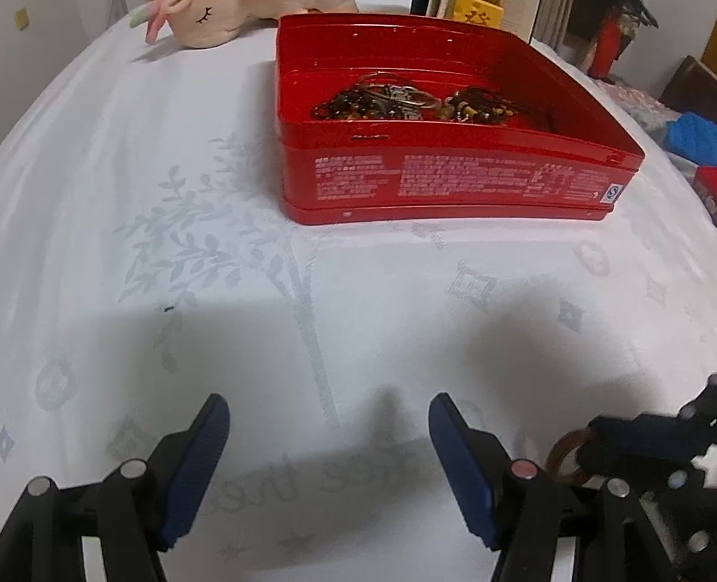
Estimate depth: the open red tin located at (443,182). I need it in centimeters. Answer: 18.4 cm
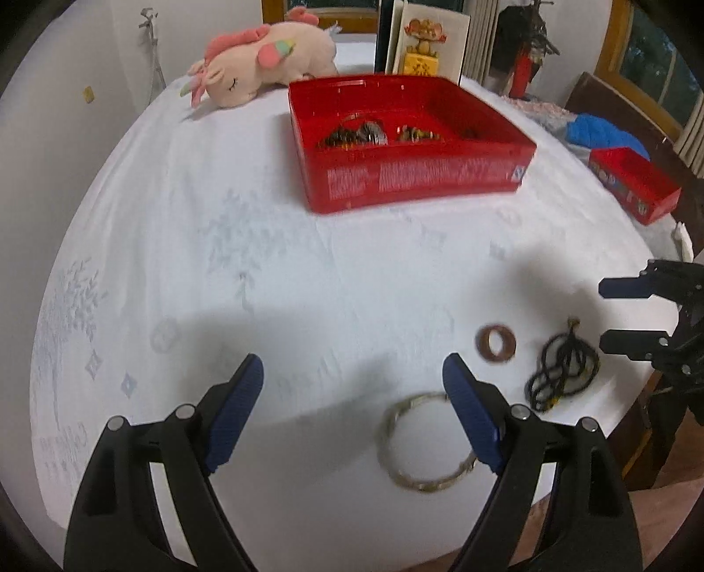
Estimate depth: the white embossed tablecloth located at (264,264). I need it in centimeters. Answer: 21.0 cm
